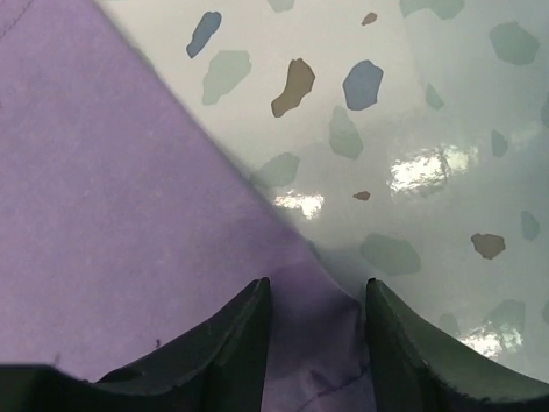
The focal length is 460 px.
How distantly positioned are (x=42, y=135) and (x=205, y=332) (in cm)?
10.1

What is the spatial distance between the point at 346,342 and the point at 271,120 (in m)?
0.08

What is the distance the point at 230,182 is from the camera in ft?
0.50

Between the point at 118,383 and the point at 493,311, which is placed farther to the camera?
the point at 493,311

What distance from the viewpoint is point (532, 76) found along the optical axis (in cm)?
13.8

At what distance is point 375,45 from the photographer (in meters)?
0.14

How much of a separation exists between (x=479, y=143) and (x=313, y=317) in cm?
7.8

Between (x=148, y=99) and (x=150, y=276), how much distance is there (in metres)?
0.06

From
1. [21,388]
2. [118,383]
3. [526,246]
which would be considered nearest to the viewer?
[21,388]

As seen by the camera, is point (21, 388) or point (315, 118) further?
point (315, 118)

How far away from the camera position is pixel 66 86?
15.9 centimetres

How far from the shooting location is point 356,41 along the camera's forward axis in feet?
0.48

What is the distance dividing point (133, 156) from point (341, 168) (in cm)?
6.9

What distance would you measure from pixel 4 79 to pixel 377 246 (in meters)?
0.13

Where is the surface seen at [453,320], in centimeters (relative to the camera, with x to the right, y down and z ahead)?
(5.9, 3.8, 14.5)

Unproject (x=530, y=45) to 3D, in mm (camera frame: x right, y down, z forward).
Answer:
(80, -50, 138)

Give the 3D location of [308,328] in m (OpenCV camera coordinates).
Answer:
(0.012, 0.041, 0.151)

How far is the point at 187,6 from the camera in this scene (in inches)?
6.02

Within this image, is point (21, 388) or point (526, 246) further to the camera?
point (526, 246)

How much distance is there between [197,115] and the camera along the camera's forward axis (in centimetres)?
15.4

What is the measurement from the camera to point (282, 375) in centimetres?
15.4

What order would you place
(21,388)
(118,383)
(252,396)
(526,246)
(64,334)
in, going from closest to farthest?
1. (21,388)
2. (118,383)
3. (252,396)
4. (526,246)
5. (64,334)

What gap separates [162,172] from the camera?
0.16 m
